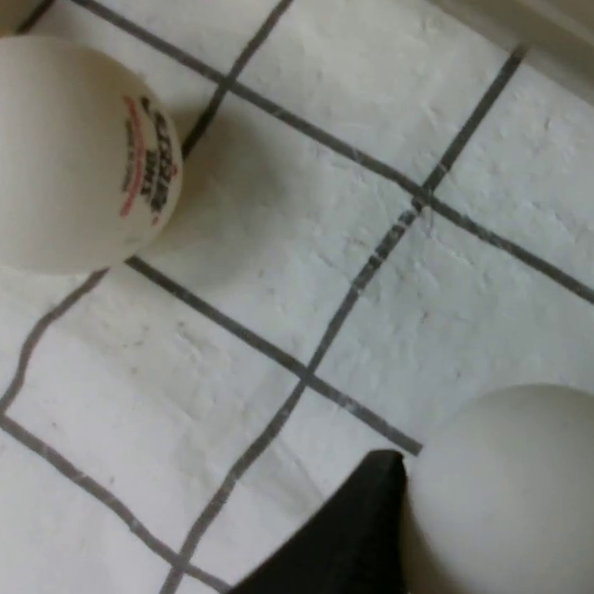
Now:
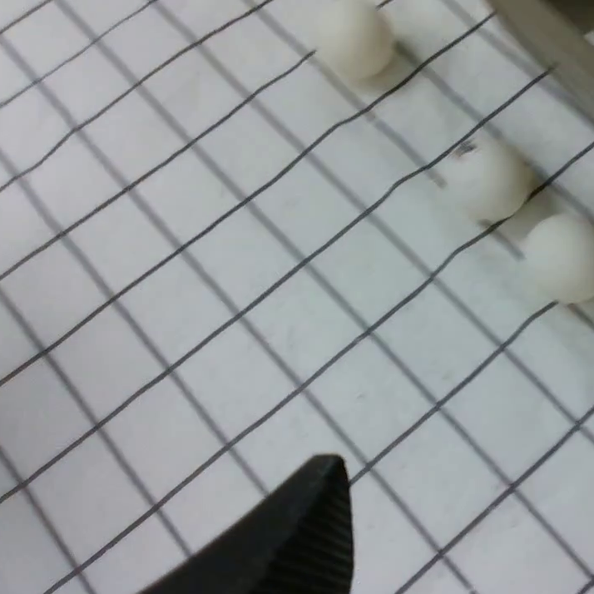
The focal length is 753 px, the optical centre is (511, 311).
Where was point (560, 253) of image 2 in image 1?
out of view
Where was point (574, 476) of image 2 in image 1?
out of view
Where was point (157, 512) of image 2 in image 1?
out of view
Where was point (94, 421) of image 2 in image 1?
out of view
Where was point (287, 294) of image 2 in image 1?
out of view
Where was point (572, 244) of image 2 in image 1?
[6, 118]
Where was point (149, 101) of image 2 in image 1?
out of view
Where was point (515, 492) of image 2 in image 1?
out of view
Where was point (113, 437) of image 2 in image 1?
out of view
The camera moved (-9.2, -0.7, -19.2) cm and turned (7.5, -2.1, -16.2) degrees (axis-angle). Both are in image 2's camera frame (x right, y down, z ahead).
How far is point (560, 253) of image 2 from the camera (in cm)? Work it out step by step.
Same point in image 1: out of view, so can't triangulate
Depth by eye ≈ 31.9 cm
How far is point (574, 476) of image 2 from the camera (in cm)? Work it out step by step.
Same point in image 1: out of view, so can't triangulate
Depth by eye ≈ 31.5 cm
